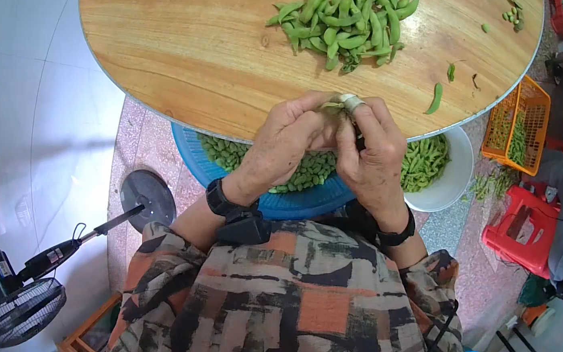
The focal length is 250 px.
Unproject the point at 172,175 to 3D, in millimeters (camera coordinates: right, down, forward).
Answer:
(-563, 8, 1191)

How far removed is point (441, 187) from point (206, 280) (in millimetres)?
866

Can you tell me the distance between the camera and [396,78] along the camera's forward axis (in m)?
0.282

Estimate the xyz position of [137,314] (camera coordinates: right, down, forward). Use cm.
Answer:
(-15.6, 15.6, 20.4)

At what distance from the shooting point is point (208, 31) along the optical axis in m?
0.296

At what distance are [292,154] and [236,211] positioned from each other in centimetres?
10.1

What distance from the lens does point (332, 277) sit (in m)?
0.269

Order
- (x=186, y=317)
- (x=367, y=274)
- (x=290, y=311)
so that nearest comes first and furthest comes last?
(x=186, y=317), (x=290, y=311), (x=367, y=274)

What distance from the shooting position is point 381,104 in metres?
0.238

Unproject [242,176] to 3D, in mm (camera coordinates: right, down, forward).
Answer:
(-41, 1, 262)

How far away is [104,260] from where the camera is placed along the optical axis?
4.590 ft

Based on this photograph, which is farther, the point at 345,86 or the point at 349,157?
the point at 345,86

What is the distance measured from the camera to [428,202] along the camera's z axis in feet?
2.382

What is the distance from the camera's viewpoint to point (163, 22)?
299 millimetres

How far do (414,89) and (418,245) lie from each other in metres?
0.227

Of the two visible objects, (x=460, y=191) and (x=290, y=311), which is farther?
(x=460, y=191)

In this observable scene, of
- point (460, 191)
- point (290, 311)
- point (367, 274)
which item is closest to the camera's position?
point (290, 311)

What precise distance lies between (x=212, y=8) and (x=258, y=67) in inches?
4.82

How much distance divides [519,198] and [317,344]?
141.8 centimetres

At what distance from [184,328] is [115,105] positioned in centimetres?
124.1

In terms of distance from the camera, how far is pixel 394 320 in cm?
21.6

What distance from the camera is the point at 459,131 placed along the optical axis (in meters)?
0.630

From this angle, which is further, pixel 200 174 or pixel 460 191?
pixel 460 191
